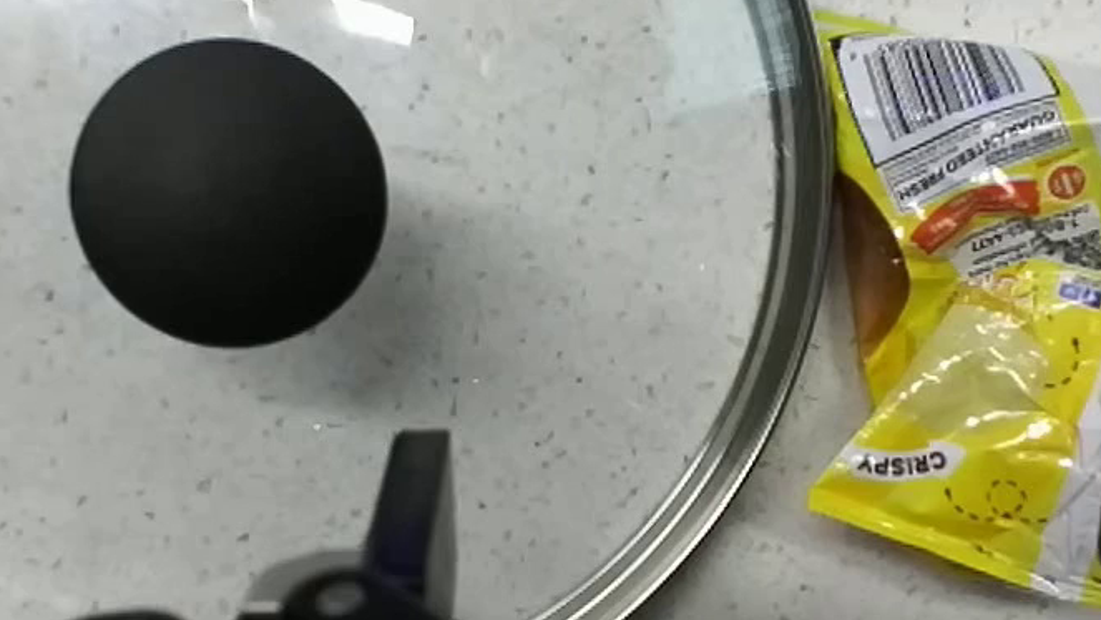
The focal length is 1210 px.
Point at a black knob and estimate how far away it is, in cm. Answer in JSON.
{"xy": [231, 195], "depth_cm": 22.7}
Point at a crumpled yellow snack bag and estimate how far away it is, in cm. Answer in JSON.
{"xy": [1025, 300], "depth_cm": 27.9}
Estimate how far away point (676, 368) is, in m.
0.315
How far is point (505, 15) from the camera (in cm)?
29.7
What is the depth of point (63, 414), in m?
0.293
